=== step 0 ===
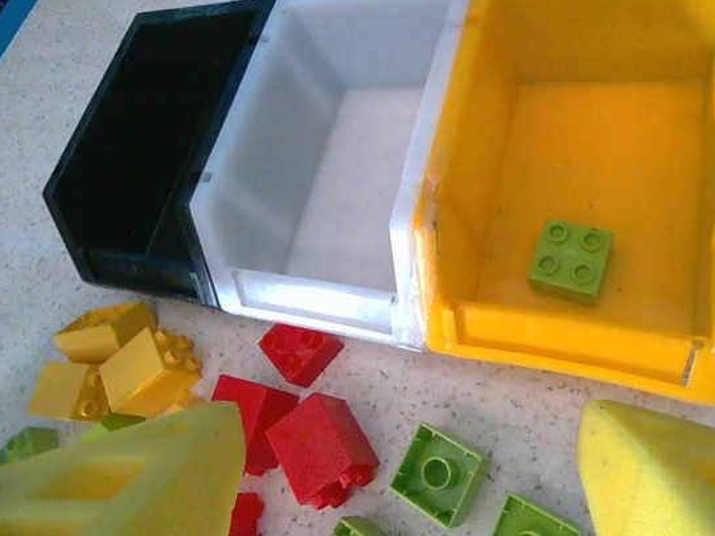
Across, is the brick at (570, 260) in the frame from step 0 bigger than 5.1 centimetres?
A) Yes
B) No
B) No

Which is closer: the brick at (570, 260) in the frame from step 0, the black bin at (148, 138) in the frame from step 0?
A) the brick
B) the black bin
A) the brick

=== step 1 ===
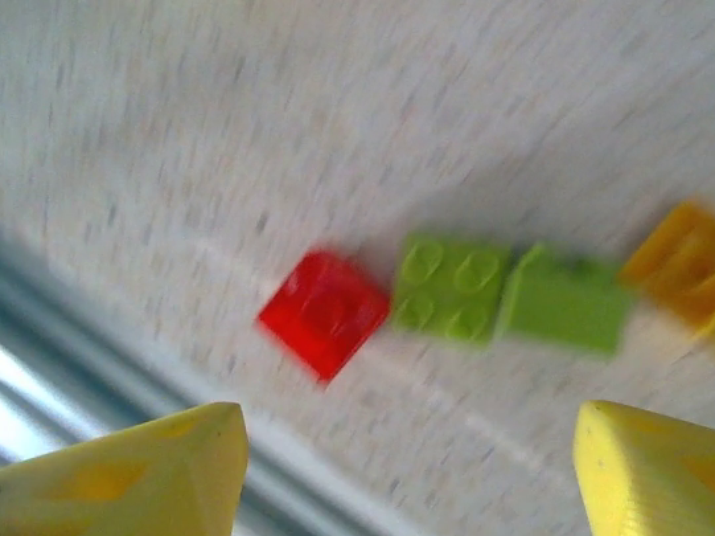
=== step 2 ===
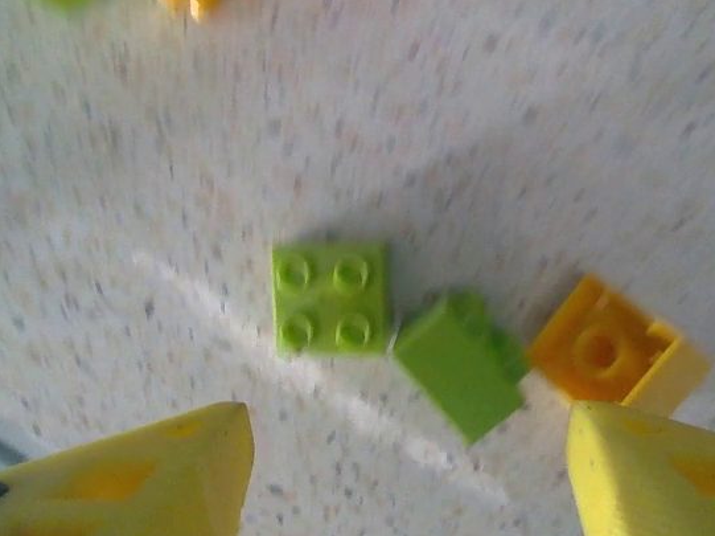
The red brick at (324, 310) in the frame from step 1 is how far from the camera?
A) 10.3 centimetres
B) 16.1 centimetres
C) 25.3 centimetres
B) 16.1 centimetres

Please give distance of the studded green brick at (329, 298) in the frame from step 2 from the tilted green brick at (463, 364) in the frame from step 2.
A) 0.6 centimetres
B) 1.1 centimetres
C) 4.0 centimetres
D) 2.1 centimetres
C) 4.0 centimetres

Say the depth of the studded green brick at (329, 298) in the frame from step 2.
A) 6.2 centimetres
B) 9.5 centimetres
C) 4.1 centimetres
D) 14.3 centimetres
D) 14.3 centimetres

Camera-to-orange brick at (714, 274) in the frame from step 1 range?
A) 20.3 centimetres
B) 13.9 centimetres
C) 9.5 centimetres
B) 13.9 centimetres

